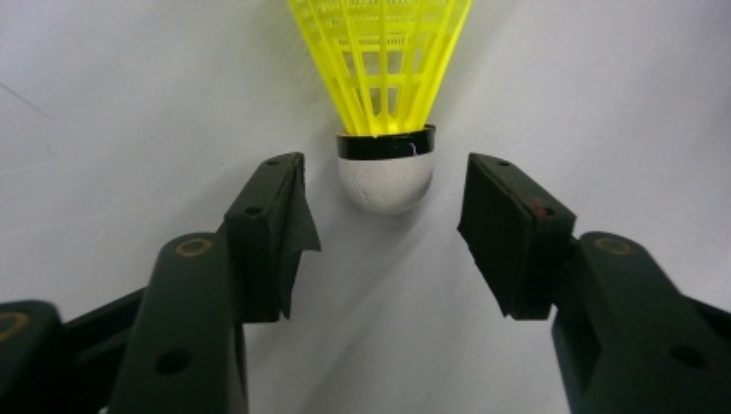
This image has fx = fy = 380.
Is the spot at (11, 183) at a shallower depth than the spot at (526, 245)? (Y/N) N
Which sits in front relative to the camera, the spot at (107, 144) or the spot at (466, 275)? the spot at (107, 144)
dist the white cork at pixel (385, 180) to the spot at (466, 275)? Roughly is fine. 5 centimeters
